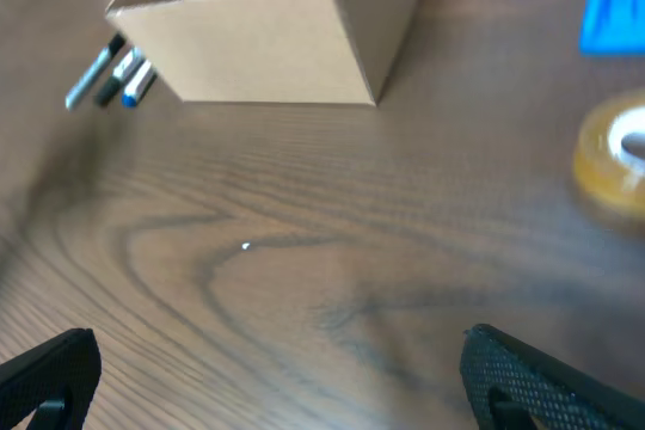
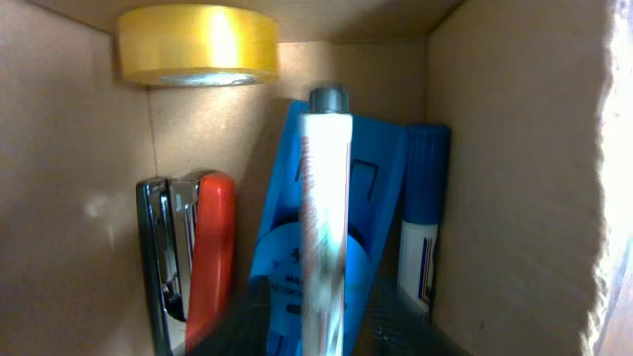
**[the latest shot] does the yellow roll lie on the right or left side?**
Left

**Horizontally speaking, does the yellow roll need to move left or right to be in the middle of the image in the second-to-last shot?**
Left

